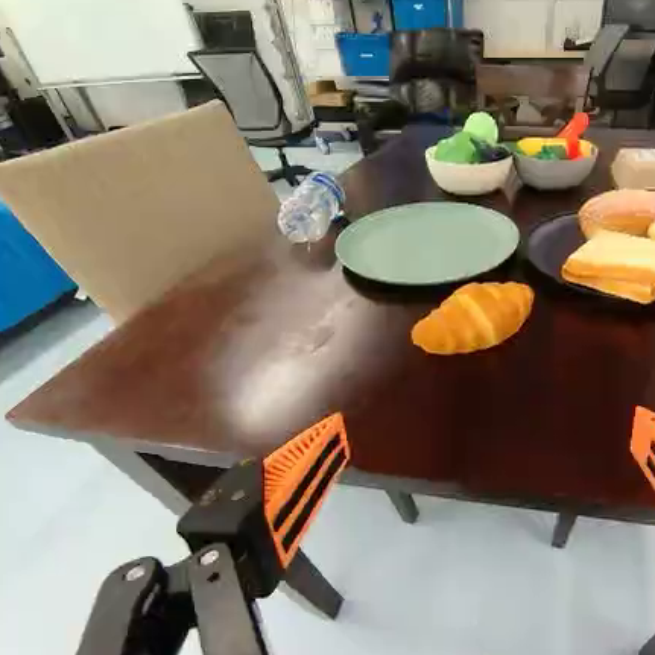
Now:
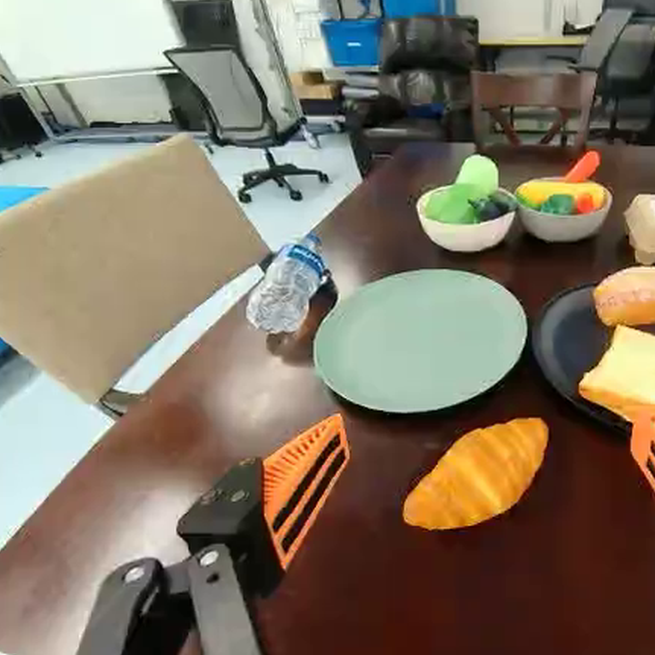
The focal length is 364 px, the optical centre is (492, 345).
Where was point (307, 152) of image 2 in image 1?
[319, 156]
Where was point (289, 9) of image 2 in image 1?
[306, 22]
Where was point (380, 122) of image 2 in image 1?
[389, 126]
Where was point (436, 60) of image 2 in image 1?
[443, 70]
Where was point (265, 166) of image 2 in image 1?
[278, 166]
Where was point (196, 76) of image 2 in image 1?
[217, 78]
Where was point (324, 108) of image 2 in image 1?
[336, 116]
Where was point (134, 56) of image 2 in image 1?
[154, 63]
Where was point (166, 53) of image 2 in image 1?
[189, 55]
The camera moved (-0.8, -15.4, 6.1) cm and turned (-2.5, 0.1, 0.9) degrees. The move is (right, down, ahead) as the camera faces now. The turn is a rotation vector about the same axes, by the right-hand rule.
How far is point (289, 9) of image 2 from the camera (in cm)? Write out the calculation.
In image 1: (306, 22)
Lens distortion: too large to triangulate
Depth by eye ≈ 273.5 cm
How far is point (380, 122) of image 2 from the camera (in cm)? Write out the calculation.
In image 1: (389, 126)
Lens distortion: small
With the camera's turn undone = (389, 126) rotated by (2.5, -0.1, -0.9) degrees = (382, 105)
Disparity in y = 105 − 122 = -17 px
Pixels from centre = 105 − 345 = -240 px
Depth = (focal length × move down − pixels from centre × move ahead) / disparity = (364 × (-15.4) − (-240) × 6.1) / (-17) = (-5605.6 − (-1464)) / (-17) = -4141.6 / (-17) = 243.6 cm
